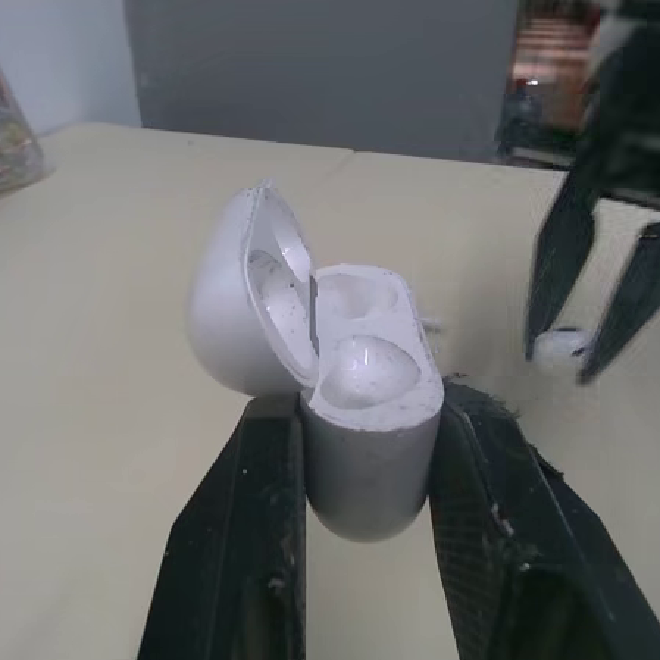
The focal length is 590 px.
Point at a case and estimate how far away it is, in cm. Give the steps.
Position in the image: (353, 406)
Edge pixels: (222, 218), (425, 482)
Apparent size = √((425 - 222)² + (482 - 218)²) = 333 px
Actual size ≈ 4.9 cm
Depth = focal length · actual size / apparent size = 590 · 4.9 / 333 = 8.7 cm
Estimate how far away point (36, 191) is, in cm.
52.5
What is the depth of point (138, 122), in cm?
86.4
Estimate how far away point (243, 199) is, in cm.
9.4
